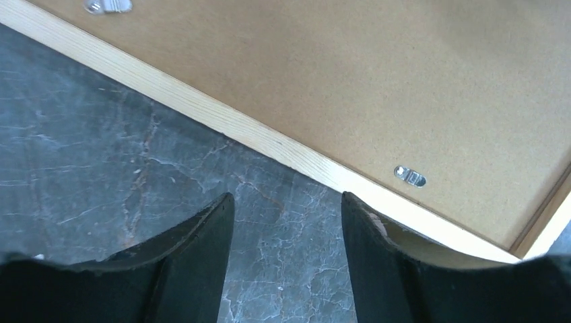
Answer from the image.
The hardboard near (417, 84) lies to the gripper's right.
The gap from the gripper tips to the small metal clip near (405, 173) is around 9cm.
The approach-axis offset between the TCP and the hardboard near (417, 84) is 7cm.
